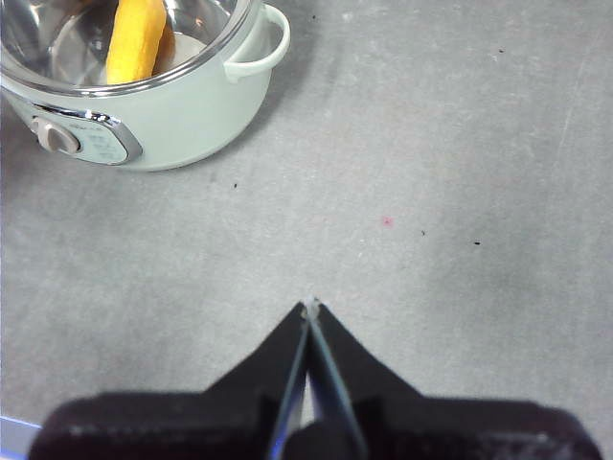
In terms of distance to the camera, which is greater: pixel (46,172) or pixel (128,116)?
Pixel (46,172) is further away.
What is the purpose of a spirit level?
A spirit level is used to check whether a surface is horizontal or vertical.
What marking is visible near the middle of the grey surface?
There is a small reddish spot on the surface.
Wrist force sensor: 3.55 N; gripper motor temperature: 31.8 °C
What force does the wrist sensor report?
3.55 N
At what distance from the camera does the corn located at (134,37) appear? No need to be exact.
I'd say 40cm.
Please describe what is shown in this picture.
A pale green electric cooking pot containing a yellow item stands on a grey surface, with the dark jaws of a gripper visible at the bottom edge.
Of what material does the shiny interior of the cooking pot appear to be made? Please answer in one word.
Metal
